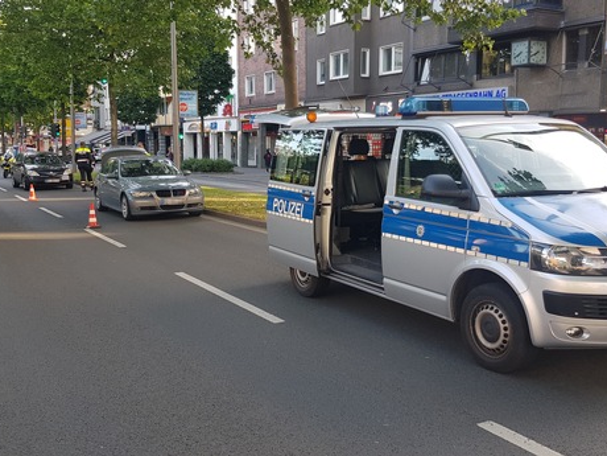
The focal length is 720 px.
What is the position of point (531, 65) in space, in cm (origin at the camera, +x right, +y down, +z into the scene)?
(904, -644, 2835)

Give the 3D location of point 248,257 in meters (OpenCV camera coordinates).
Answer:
(-0.87, 0.46, 11.47)

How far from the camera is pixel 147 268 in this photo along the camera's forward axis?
10586 mm

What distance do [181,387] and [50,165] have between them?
1025 inches

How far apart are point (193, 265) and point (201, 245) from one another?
2.11 metres

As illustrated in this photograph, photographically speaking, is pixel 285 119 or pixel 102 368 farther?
pixel 285 119

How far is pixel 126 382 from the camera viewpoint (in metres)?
5.58

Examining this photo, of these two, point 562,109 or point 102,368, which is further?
point 562,109

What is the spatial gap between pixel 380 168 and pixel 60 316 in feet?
12.6

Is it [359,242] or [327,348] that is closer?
[327,348]

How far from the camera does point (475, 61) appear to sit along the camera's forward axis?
31.5 metres

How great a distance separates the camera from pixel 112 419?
15.9 ft

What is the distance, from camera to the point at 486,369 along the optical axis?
5.62m

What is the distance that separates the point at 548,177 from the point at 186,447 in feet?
11.5

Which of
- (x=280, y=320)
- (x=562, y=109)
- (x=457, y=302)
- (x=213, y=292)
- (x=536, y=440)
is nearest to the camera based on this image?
(x=536, y=440)

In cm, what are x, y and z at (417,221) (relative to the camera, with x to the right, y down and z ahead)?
(97, -6, 610)

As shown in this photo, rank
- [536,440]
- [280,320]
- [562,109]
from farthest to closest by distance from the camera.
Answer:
1. [562,109]
2. [280,320]
3. [536,440]

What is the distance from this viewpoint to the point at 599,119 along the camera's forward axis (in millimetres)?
27975

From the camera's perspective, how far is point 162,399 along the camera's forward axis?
518 centimetres

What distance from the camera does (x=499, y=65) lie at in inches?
1204

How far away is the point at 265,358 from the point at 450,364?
5.02ft

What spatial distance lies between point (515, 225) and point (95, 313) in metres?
4.72

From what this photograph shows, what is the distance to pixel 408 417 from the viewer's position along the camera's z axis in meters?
4.73
